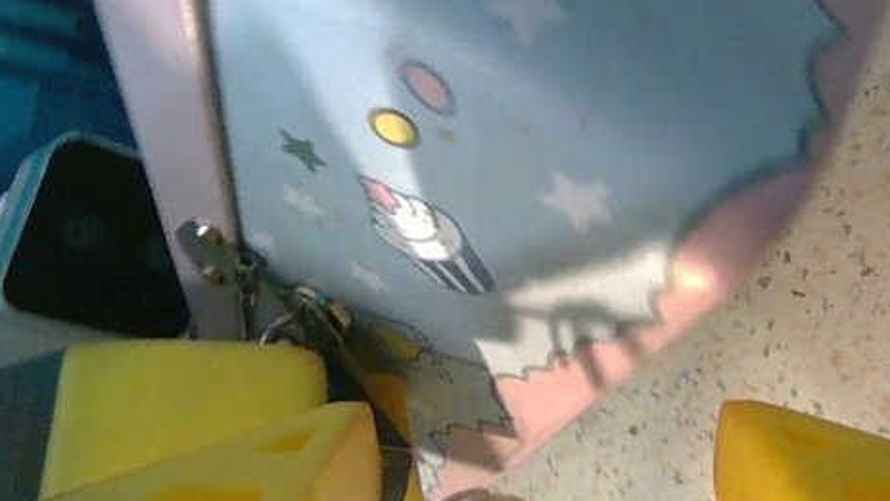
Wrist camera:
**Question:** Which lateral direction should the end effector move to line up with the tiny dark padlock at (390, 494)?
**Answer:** left

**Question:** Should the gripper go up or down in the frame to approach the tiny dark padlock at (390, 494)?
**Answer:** down

